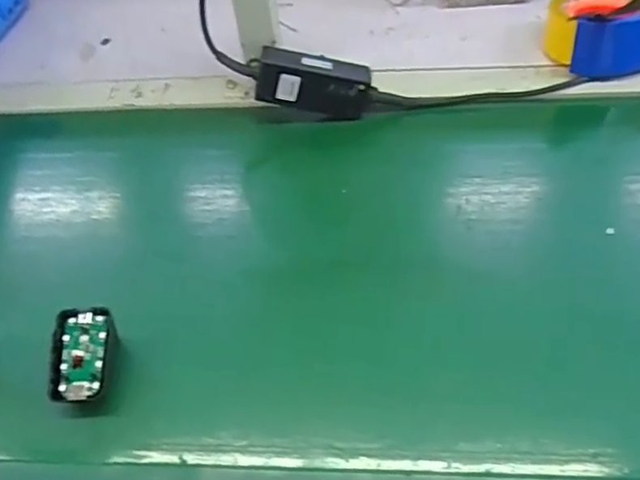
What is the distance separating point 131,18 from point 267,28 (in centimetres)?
31.6

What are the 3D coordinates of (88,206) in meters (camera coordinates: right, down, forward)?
(-0.234, -0.034, 0.615)

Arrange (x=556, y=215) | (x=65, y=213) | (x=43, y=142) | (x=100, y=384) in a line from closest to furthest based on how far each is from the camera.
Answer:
(x=100, y=384) < (x=65, y=213) < (x=556, y=215) < (x=43, y=142)

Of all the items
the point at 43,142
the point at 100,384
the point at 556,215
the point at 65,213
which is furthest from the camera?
the point at 43,142

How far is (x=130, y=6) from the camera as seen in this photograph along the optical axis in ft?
2.830

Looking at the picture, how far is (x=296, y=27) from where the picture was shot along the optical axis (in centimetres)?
78.4

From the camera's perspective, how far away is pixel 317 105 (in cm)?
63.3

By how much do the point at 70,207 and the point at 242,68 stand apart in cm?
22.3

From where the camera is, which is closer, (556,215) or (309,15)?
(556,215)

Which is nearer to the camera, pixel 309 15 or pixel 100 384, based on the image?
pixel 100 384

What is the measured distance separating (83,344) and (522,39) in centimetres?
58.8

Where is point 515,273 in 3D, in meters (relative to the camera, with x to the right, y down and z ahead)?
(0.227, 0.039, 0.704)

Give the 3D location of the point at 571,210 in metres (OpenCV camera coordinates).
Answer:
(0.273, -0.032, 0.658)

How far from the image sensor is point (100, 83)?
2.444ft

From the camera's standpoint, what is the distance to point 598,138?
27.25 inches

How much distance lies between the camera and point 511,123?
0.670 m

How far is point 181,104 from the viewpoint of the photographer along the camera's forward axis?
705 millimetres

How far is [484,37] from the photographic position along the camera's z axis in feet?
2.429

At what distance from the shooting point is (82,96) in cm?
72.3

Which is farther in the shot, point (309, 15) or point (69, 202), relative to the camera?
point (309, 15)

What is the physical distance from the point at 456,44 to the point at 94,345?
0.543 m

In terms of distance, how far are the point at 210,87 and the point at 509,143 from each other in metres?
0.348

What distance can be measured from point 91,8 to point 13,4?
0.343 feet
